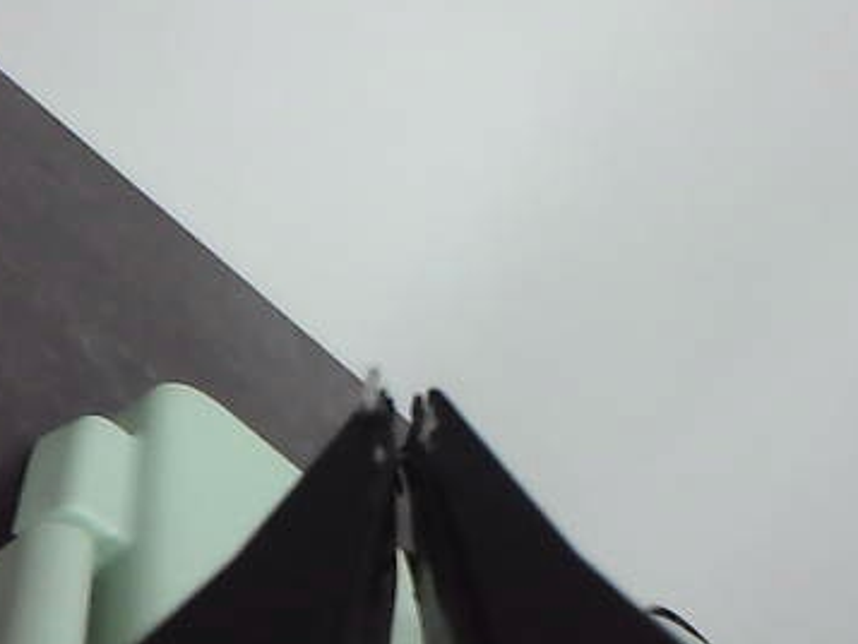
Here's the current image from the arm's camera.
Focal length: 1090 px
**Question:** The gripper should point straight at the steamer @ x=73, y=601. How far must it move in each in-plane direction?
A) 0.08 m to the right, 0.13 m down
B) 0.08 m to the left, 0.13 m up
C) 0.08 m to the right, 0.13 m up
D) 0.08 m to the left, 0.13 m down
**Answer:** D

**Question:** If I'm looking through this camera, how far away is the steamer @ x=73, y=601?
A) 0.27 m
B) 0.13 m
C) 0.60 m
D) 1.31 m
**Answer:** A

